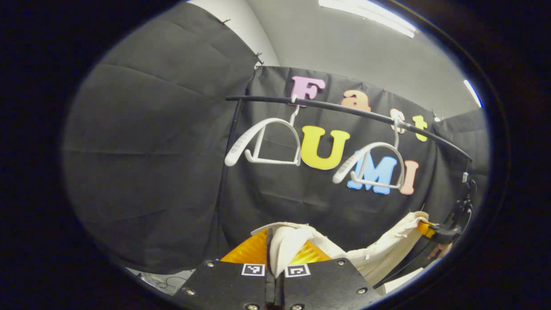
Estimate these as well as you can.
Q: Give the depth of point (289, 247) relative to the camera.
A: 8.9 centimetres.
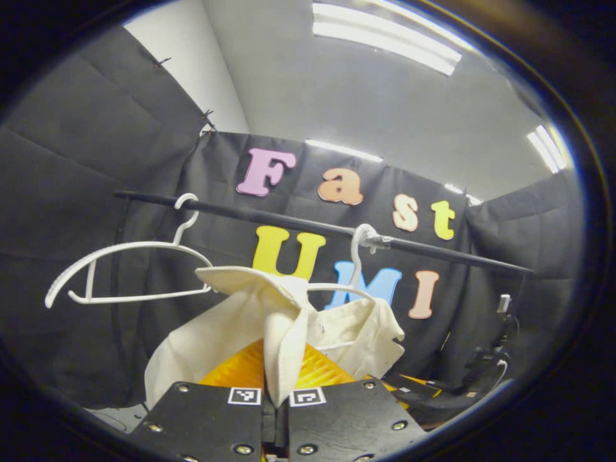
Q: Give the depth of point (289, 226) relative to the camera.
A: 28.7 centimetres.
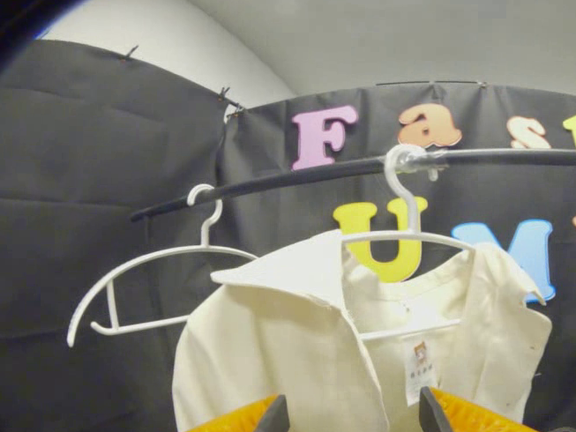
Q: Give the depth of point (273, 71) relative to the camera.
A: 270.2 centimetres.
